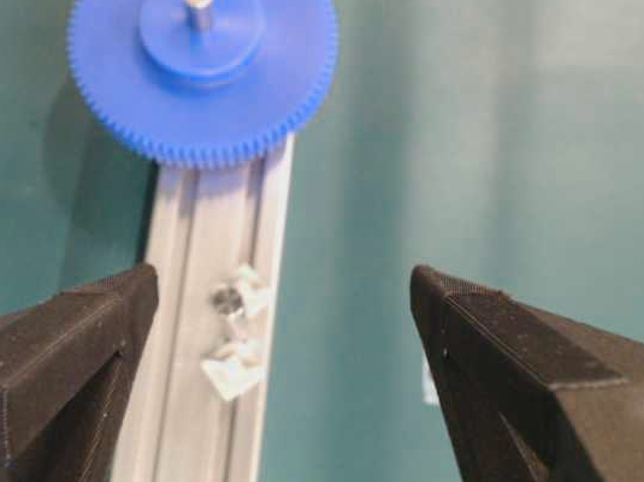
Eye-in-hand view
Prompt: depth from camera for the large gear located at 201,66
Answer in centimeters. Leave out the unit.
Response: 32.2

Prompt: Estimate how far the surface at 86,228 lies from the surface at 529,73 in the physical scene. Answer in centimeters. Leave out the unit.
Response: 24.6

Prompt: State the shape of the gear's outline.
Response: The gear is round, with small teeth around its edge.

Prompt: What's the range from the camera to the surface at 96,459? Answer in centimeters. Leave out the unit.
Response: 12.8

Prompt: How much is the distance from the large gear located at 201,66 to the surface at 362,398? Answer in centimeters. Leave out the unit.
Response: 16.3

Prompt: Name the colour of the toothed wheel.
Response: The toothed wheel is blue.

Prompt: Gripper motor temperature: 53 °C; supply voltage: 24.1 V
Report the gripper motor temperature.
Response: The gripper motor temperature is 53 °C.

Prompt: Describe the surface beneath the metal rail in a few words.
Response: A flat, dull green-blue surface

